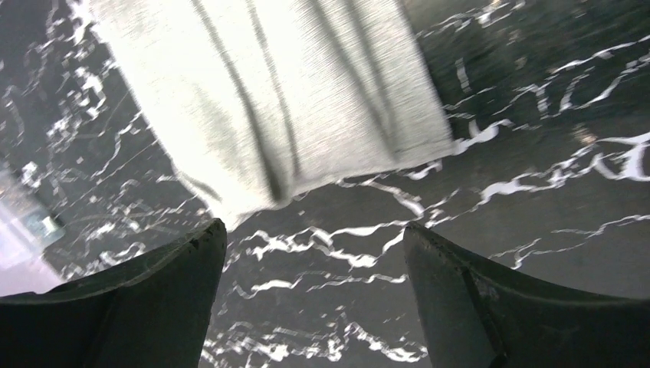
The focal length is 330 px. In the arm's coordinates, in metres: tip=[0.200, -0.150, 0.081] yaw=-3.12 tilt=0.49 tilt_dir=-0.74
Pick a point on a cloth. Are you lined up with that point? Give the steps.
Cloth: at (280, 86)
Spot straight below the gripper: (350, 168)
Error right in the image: about -0.043 m
Error up in the image: about 0.044 m
Image right, in the arm's axes = (cos(yaw), sin(yaw)) = (cos(-3.12), sin(-3.12)) = (-1.000, -0.022)
Image up, in the arm's axes = (-sin(yaw), cos(yaw)) = (0.022, -1.000)
Move = error right * image right + error up * image up = -0.043 * (-1.000, -0.022) + 0.044 * (0.022, -1.000) = (0.044, -0.043) m
Target = tip + move = (0.200, -0.150) + (0.044, -0.043) = (0.244, -0.193) m
Distance to move = sqrt(0.044^2 + (-0.043)^2) = 0.062 m
Lined up (within 0.02 m)? 0.062 >= 0.02, so no
